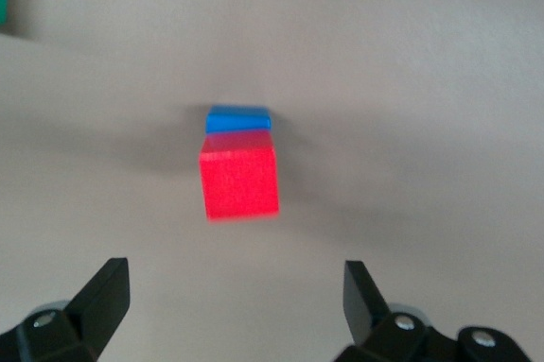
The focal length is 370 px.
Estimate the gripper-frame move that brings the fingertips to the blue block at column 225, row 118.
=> left 17 mm; up 60 mm; forward 122 mm
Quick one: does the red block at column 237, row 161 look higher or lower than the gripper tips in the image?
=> higher
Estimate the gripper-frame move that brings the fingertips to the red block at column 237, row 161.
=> left 5 mm; up 37 mm; forward 70 mm
